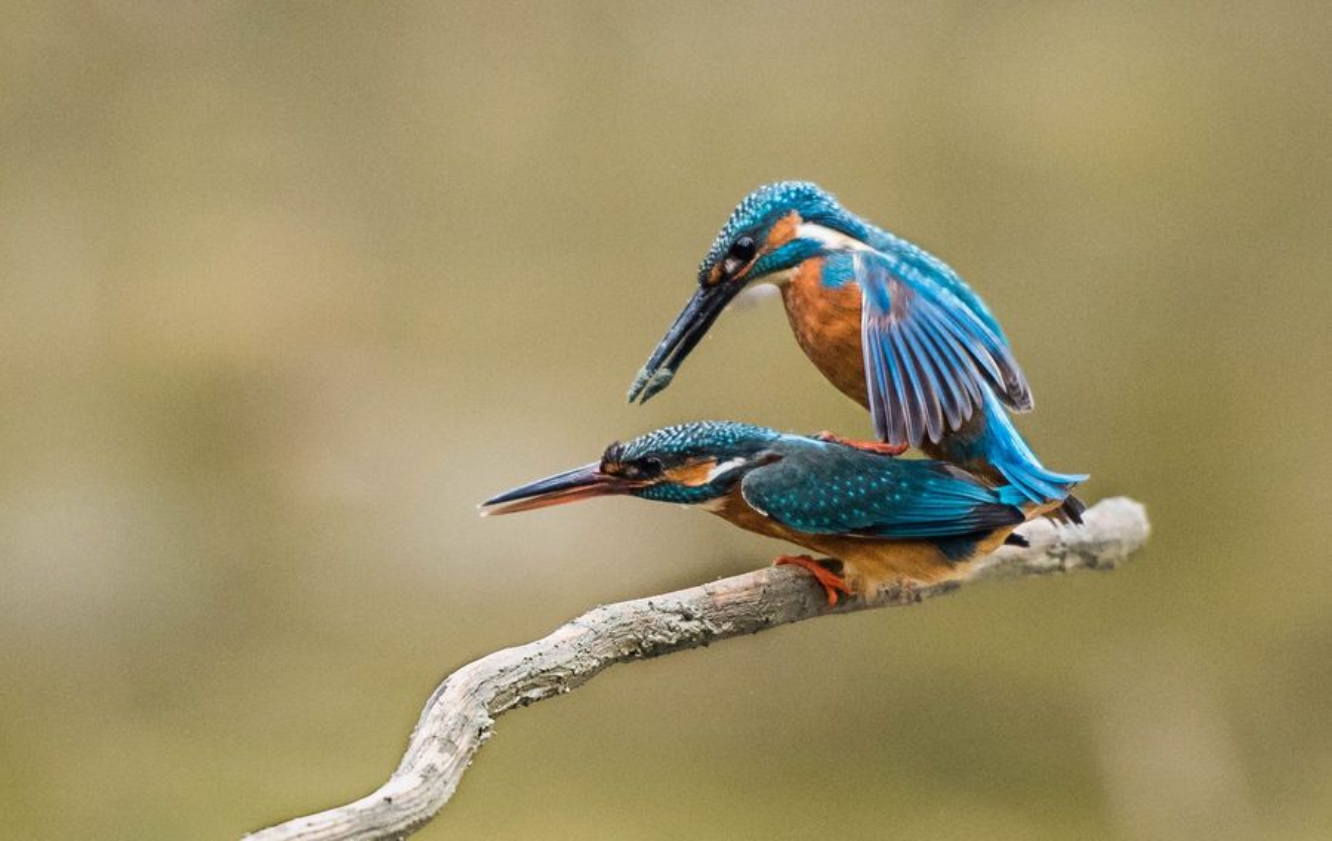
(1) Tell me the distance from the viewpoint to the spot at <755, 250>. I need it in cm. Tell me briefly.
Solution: 65 cm or so.
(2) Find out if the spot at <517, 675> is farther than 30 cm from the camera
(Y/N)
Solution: Y
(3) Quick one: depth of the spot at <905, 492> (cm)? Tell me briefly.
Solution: The spot at <905, 492> sits about 68 cm away.
